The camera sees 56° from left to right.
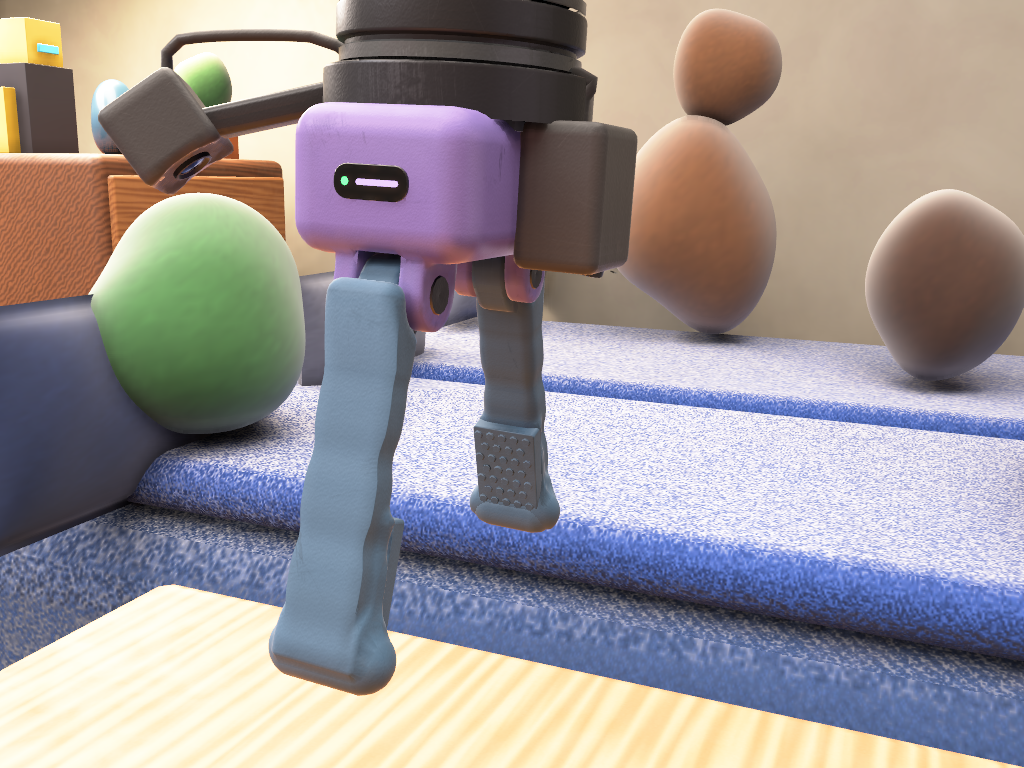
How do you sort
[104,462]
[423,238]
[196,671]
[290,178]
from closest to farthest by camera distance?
1. [423,238]
2. [196,671]
3. [104,462]
4. [290,178]

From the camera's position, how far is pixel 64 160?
7.481 feet

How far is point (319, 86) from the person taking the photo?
0.247 meters

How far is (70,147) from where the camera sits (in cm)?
251.5

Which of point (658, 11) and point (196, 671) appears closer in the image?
point (196, 671)

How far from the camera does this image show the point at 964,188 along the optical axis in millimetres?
2496

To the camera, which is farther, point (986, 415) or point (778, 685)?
point (986, 415)

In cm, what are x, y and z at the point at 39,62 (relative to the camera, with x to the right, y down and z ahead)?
(-119.6, -81.4, 241.4)

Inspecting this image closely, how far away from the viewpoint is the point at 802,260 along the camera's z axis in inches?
105.65

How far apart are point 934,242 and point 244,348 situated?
116.6cm

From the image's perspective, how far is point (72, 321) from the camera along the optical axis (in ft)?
3.894

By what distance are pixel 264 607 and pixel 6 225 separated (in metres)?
2.132

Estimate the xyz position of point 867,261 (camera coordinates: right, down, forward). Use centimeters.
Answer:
(97.6, -33.6, 261.9)

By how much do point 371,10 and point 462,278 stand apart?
86 millimetres

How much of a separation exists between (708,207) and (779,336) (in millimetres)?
813

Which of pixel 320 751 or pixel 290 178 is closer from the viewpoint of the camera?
pixel 320 751

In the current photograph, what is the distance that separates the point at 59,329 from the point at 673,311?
1.446m

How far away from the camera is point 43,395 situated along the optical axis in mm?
1133

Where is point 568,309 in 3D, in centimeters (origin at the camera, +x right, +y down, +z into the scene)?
(17.6, -23.2, 297.6)

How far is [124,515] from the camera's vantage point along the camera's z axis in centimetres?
132.4

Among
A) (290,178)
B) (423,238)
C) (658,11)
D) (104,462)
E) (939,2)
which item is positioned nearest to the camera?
(423,238)

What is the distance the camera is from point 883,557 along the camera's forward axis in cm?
98.2

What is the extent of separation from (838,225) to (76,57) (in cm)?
277.1
